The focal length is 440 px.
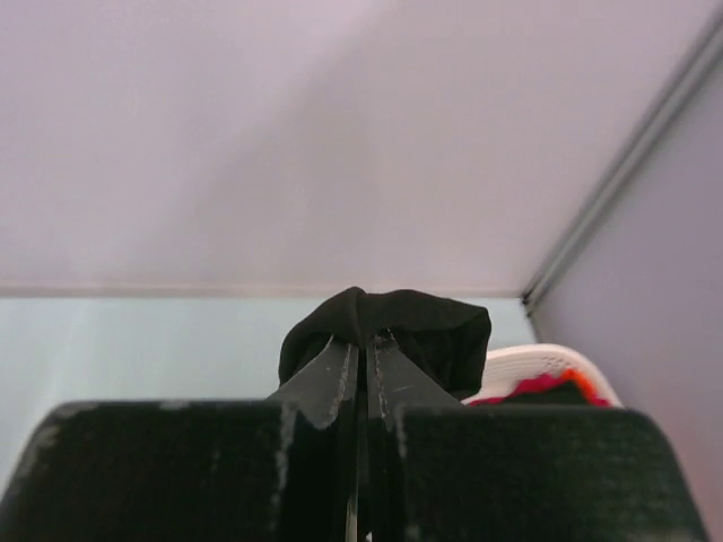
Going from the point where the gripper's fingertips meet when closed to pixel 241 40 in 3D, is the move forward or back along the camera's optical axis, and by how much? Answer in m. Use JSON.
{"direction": "forward", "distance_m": 0.302}

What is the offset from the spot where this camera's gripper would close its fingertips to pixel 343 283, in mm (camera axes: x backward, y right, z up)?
(-626, -39, 0)

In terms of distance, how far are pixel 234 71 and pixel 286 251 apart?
0.289 m

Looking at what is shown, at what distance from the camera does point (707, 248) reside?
498 millimetres

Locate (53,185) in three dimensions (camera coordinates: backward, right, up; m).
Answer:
(-0.566, -0.406, 0.115)

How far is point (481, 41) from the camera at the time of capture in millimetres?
471

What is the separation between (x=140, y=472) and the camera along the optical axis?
0.031 metres

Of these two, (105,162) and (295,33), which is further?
(105,162)

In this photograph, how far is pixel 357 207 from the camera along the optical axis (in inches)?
25.28

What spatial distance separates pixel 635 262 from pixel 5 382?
0.893 m

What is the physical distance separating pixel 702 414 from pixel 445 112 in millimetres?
466

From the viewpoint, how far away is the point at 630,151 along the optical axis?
1.928ft

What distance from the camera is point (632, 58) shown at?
0.497 meters

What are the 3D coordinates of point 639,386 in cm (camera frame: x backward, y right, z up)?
(-59.8, 37.4, -15.4)

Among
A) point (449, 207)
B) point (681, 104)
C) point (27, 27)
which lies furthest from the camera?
point (449, 207)

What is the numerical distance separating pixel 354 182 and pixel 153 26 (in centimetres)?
28.7

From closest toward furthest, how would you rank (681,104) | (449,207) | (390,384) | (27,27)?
(390,384) → (27,27) → (681,104) → (449,207)

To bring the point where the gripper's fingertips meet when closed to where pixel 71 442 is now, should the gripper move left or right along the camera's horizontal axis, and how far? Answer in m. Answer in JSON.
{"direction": "left", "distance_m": 0.021}

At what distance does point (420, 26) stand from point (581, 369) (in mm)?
511

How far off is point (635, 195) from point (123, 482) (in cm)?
69.7

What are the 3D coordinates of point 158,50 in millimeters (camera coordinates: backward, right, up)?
(-451, -215, 231)

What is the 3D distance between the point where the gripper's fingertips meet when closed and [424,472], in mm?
118

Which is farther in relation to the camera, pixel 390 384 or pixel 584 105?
pixel 584 105

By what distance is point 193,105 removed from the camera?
501mm

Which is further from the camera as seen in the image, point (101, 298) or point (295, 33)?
point (101, 298)

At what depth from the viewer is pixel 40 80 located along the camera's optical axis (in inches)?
18.27

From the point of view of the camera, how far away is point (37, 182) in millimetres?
560
